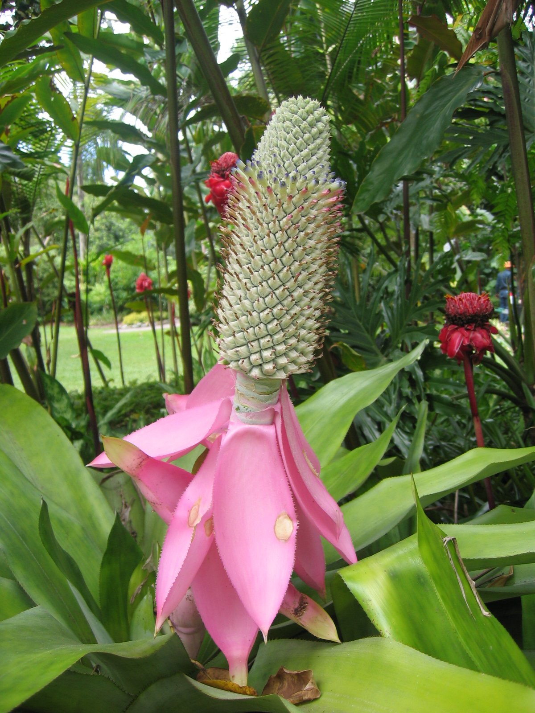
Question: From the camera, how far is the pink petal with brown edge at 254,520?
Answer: Depth: 41.9cm.

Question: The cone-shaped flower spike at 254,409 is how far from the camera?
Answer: 46.4cm.

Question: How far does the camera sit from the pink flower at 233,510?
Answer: Maybe 42.2cm.

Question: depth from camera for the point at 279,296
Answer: Maybe 45.8cm.

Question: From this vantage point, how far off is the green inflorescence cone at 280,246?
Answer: It's roughly 45.6cm from the lens.

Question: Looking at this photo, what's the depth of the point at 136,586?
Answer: The camera is 50.9cm from the point at 136,586.

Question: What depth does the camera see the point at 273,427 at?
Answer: 45.9cm.

